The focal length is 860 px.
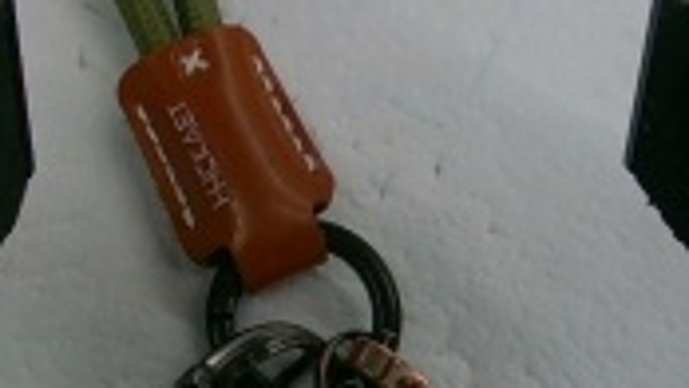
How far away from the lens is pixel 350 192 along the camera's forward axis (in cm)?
14.0

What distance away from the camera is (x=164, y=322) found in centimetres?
12.6

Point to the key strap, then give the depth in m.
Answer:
(188,61), 0.127 m

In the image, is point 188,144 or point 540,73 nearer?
point 188,144

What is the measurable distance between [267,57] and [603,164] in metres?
0.060

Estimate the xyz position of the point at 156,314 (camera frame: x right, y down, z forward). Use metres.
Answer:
(-0.028, 0.017, 0.126)

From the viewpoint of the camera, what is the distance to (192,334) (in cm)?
12.7

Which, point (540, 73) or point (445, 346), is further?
point (540, 73)

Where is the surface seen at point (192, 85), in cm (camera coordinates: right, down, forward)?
(-2.3, -1.6, 12.6)

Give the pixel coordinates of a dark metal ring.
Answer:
(306, 306)

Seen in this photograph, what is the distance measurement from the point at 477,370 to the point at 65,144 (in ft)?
0.235

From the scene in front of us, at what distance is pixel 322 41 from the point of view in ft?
0.490

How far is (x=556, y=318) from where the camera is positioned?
13.8cm

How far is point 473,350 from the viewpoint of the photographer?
134 millimetres

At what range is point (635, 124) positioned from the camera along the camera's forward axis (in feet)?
0.381

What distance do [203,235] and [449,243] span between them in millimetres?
40

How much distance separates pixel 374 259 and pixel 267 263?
19 mm

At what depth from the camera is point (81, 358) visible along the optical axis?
0.122 meters
